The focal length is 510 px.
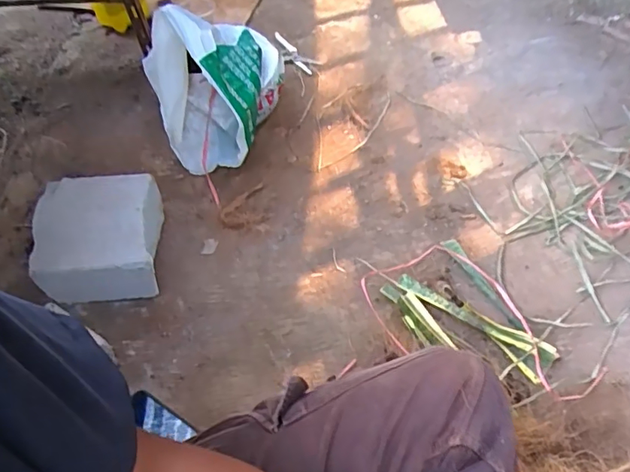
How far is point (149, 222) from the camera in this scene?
2.869 ft

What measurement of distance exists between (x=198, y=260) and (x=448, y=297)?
43.0cm

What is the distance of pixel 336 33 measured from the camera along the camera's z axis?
1299 mm

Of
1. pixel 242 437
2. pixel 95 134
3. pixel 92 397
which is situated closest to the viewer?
pixel 92 397

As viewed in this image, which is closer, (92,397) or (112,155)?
(92,397)

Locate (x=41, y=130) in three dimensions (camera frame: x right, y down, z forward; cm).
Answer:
(-57.9, -22.4, 108.2)

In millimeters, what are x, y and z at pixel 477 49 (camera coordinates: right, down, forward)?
(387, -447, 1220)

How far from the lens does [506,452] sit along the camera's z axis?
533 mm

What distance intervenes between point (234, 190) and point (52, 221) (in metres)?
0.325

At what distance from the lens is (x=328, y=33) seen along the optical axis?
1293 mm

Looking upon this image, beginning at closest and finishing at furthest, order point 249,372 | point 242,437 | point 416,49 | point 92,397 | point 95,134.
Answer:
point 92,397 → point 242,437 → point 249,372 → point 95,134 → point 416,49

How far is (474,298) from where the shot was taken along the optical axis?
0.839m

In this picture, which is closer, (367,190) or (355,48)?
(367,190)

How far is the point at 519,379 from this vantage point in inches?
29.35

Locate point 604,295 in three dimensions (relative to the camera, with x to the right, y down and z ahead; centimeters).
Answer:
(46.3, 9.5, 81.7)

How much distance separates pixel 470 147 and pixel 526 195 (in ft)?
0.515

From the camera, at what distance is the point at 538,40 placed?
1.247 meters

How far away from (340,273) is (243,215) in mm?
217

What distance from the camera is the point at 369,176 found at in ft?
3.321

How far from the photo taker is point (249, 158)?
104.5 cm

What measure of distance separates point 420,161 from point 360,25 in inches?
19.96

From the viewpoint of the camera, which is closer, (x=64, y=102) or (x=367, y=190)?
(x=367, y=190)

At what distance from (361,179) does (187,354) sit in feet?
1.531
